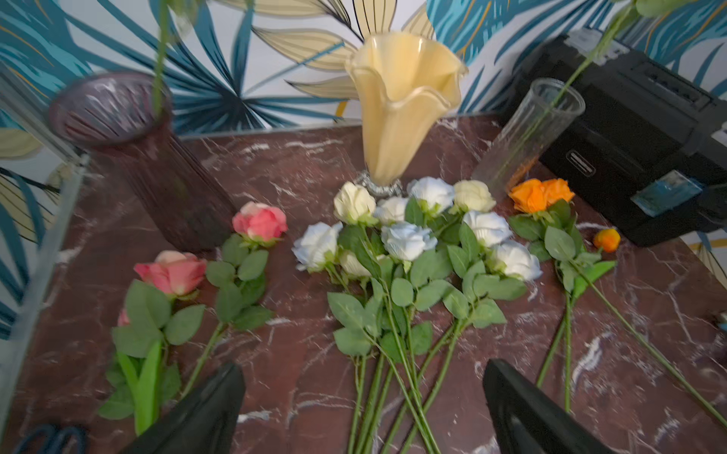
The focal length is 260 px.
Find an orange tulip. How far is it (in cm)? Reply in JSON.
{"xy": [528, 193], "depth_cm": 47.6}
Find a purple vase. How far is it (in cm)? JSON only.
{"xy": [102, 115], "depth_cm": 25.6}
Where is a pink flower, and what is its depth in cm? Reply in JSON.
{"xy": [175, 273], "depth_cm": 33.2}
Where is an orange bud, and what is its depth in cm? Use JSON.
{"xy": [556, 188], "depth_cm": 49.6}
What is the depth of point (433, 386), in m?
0.349
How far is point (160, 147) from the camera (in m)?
0.255
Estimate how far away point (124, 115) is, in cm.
26.9
